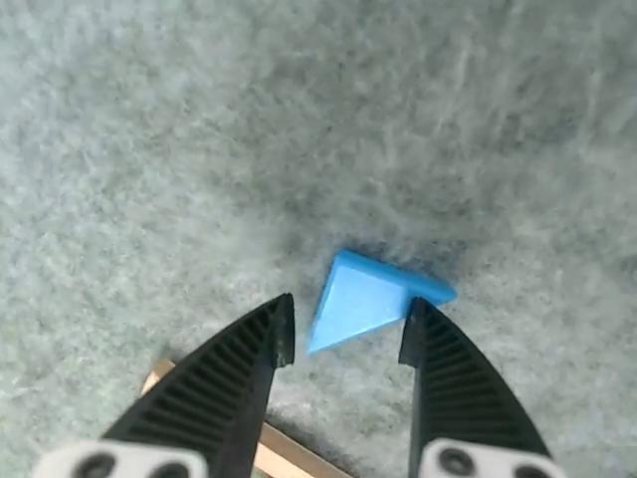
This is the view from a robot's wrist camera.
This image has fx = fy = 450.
Operator: How far does the small blue triangle at pixel column 363, row 295 lie from the point of view of this shot? Round it.
Robot: 5 inches.
Operator: How far off is point column 401, row 90 from whoever took this picture? Round it.
Robot: 4 inches.
Operator: How far from the camera would you say point column 481, row 330 is? Round it.
Robot: 5 inches.
Operator: Depth reading at point column 554, row 119? Round it.
Robot: 4 inches.
Operator: What's the range from the camera to point column 514, row 243? Round it.
Robot: 4 inches.
Operator: Tell me the distance between point column 574, row 244 and point column 379, row 244. Round it.
Robot: 2 inches.
Operator: Camera-to-point column 379, row 244 range? Round it.
Robot: 5 inches.
